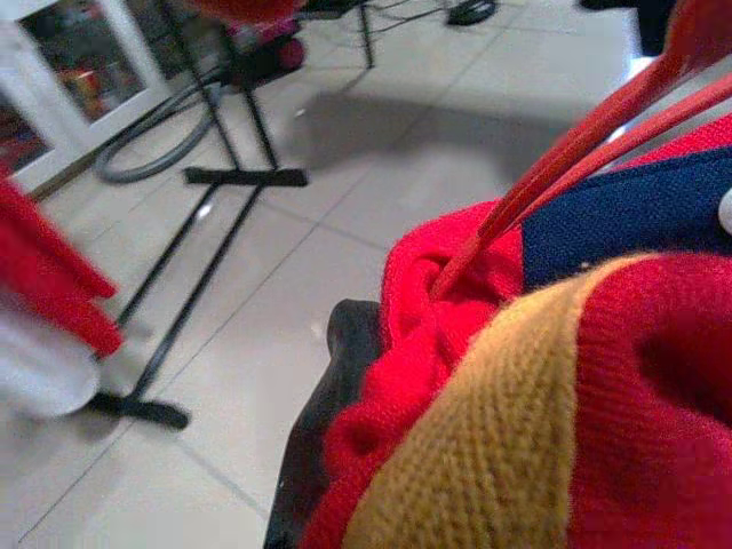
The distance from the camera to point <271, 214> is 1.16 m.
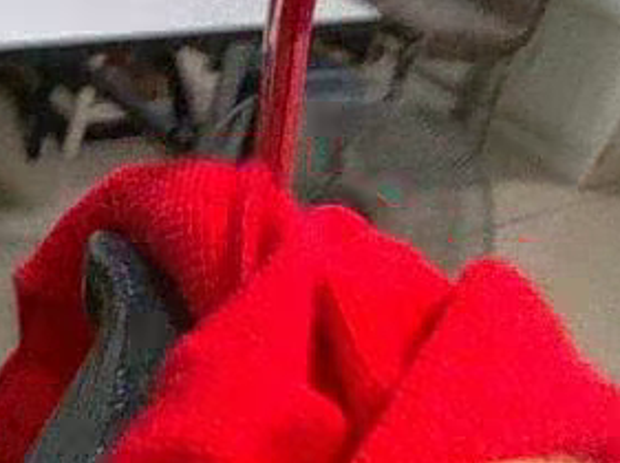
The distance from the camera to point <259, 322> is 0.07 m.
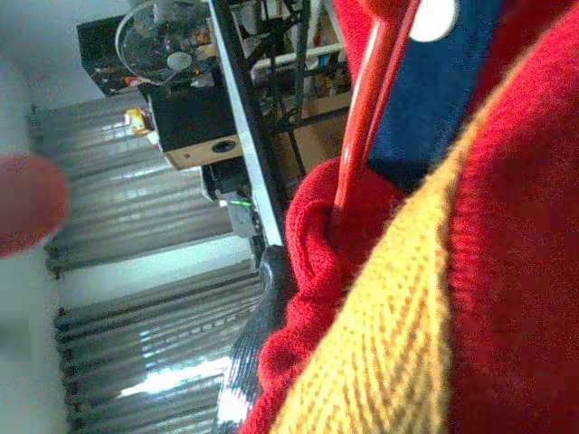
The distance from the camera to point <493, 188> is 0.06 m.
